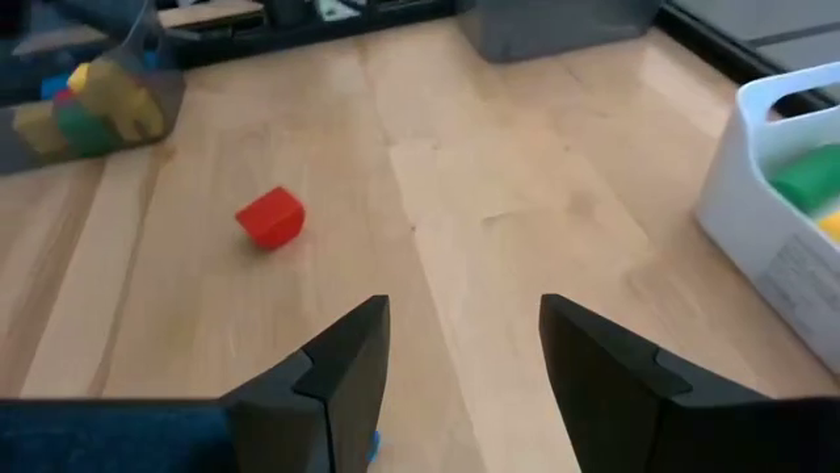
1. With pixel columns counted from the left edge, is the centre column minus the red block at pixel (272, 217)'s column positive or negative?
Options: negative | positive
positive
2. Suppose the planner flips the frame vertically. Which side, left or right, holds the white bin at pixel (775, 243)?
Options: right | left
right
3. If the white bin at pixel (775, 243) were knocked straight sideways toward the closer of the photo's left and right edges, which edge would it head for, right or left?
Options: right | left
right
